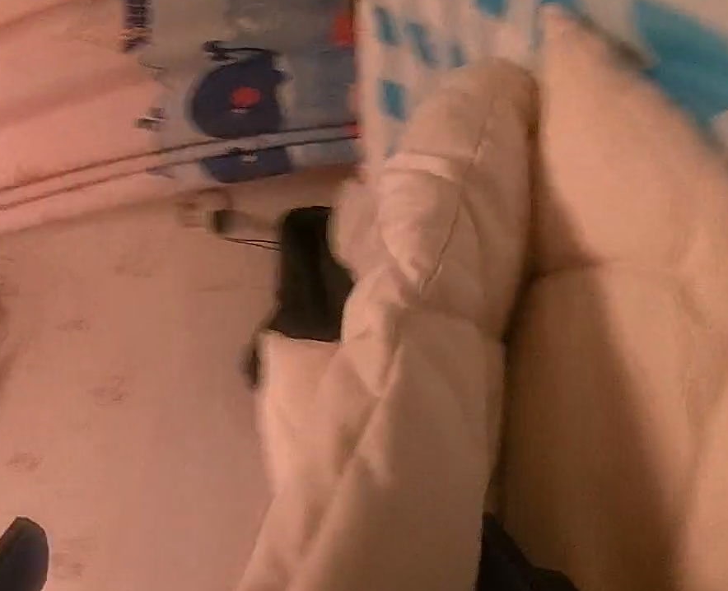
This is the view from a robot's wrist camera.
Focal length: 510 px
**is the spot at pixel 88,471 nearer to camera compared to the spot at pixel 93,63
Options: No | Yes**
No

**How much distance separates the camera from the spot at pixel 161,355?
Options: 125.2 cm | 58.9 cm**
125.2 cm

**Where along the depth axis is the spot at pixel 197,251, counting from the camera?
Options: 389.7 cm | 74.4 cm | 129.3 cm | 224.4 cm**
129.3 cm

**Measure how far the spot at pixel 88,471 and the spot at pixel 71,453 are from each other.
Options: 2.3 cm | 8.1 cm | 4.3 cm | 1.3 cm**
8.1 cm

